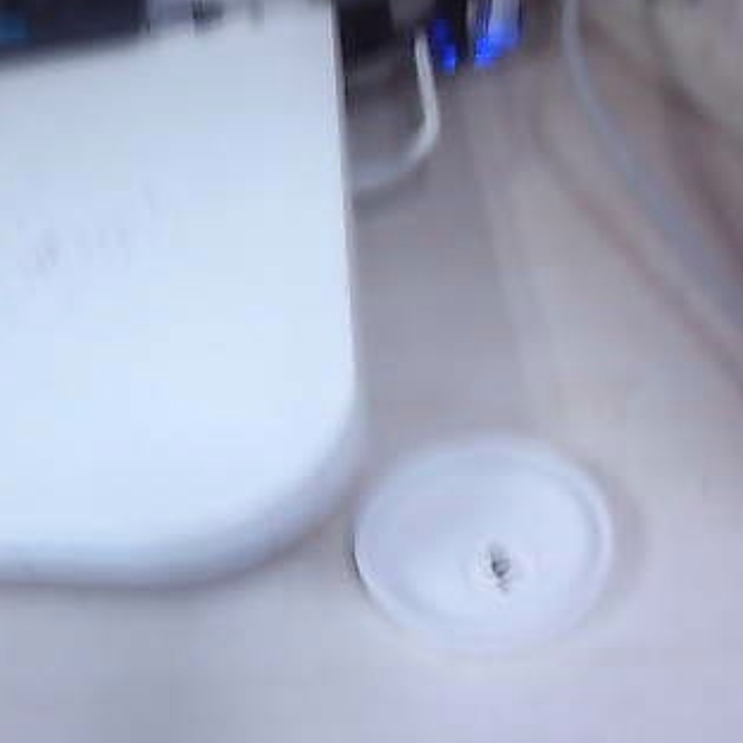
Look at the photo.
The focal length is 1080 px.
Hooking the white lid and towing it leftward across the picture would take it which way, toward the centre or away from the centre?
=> toward the centre
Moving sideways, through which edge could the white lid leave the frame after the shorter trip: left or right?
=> right
